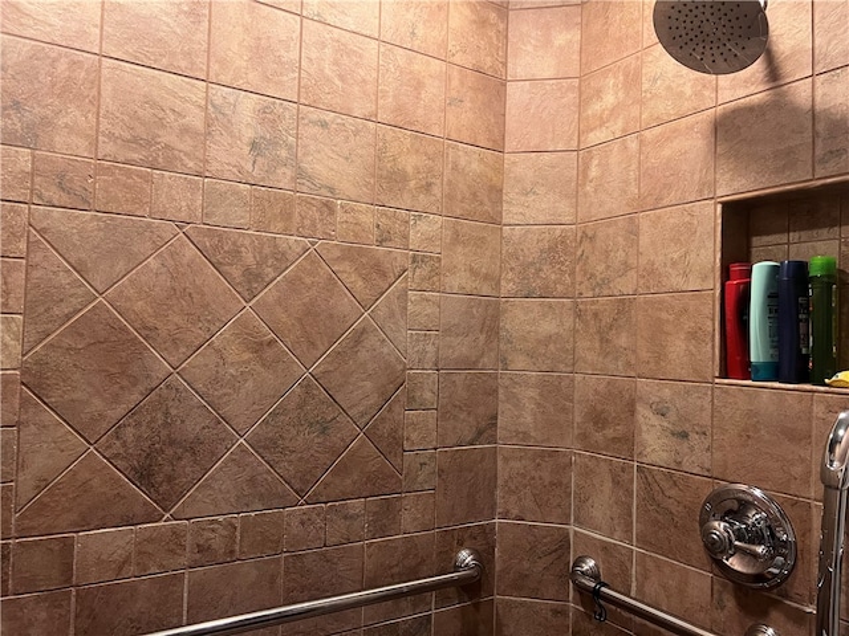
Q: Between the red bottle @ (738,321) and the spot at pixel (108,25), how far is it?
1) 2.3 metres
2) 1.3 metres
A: 2
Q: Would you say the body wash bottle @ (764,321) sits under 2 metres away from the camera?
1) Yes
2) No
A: 1
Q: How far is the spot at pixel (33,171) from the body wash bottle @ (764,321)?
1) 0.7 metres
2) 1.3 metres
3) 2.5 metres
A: 2
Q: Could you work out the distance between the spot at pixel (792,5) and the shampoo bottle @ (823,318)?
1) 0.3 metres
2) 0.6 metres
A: 2
